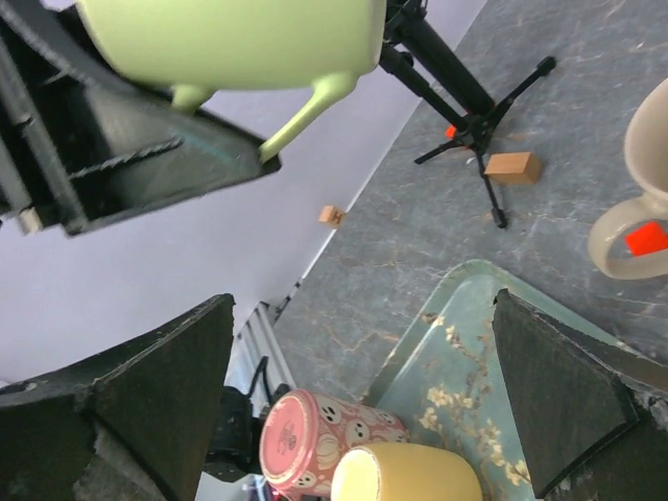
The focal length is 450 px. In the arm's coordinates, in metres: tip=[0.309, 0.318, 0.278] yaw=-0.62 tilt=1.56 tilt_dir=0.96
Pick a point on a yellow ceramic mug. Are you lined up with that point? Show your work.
Yellow ceramic mug: at (387, 470)
Where the gripper would land if lowered straight down: (649, 450)
Gap right in the image: about -0.148 m
Gap up in the image: about -0.003 m
Image right, in the arm's axes = (cos(yaw), sin(yaw)) = (cos(-0.62), sin(-0.62)) = (0.814, -0.581)
Image up, in the arm's axes = (-sin(yaw), cos(yaw)) = (0.581, 0.814)
Move = gap right * image right + gap up * image up = -0.148 * (0.814, -0.581) + (-0.003) * (0.581, 0.814) = (-0.122, 0.084) m
New position = tip + move = (0.309, 0.318) + (-0.122, 0.084) = (0.187, 0.402) m
Distance to move = sqrt((-0.122)^2 + 0.084^2) = 0.148 m
Lined up (within 0.02 m)? 0.148 >= 0.02, so no
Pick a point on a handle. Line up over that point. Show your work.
Handle: at (639, 209)
Where the gripper would land if lowered straight down: (649, 450)
Gap right in the image: about 0.070 m (measured parallel to the ground, though from here the point appears left of the landing spot)
Gap up in the image: about 0.089 m
Image right, in the arm's axes = (cos(yaw), sin(yaw)) = (cos(-0.62), sin(-0.62)) = (0.814, -0.581)
Image up, in the arm's axes = (-sin(yaw), cos(yaw)) = (0.581, 0.814)
Move = gap right * image right + gap up * image up = 0.070 * (0.814, -0.581) + 0.089 * (0.581, 0.814) = (0.109, 0.032) m
New position = tip + move = (0.309, 0.318) + (0.109, 0.032) = (0.418, 0.350) m
Distance to move = sqrt(0.109^2 + 0.032^2) = 0.114 m
Lined up before moving (within 0.02 m)? 0.114 >= 0.02, so no
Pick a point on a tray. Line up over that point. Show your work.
Tray: at (436, 385)
Where the gripper would land if lowered straight down: (649, 450)
Gap right in the image: about -0.167 m
Gap up in the image: about 0.092 m
Image right, in the arm's axes = (cos(yaw), sin(yaw)) = (cos(-0.62), sin(-0.62)) = (0.814, -0.581)
Image up, in the arm's axes = (-sin(yaw), cos(yaw)) = (0.581, 0.814)
Move = gap right * image right + gap up * image up = -0.167 * (0.814, -0.581) + 0.092 * (0.581, 0.814) = (-0.082, 0.172) m
New position = tip + move = (0.309, 0.318) + (-0.082, 0.172) = (0.227, 0.490) m
Distance to move = sqrt((-0.082)^2 + 0.172^2) = 0.191 m
Lined up before moving (within 0.02 m)? 0.191 >= 0.02, so no
